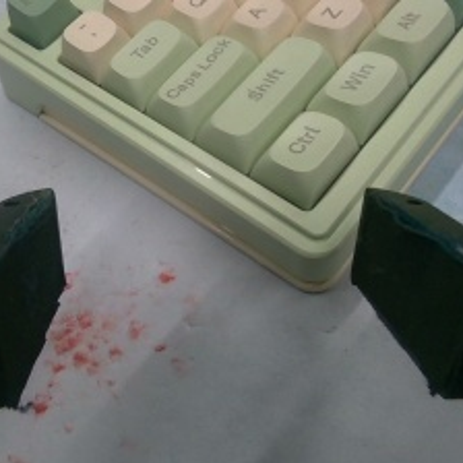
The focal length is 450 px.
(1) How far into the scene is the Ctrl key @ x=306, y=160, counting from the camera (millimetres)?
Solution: around 106 millimetres
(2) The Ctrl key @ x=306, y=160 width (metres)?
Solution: around 0.022 metres
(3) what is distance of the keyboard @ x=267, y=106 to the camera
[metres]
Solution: around 0.114 metres
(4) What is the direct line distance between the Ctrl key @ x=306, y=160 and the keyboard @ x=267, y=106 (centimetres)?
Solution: around 1.9 centimetres
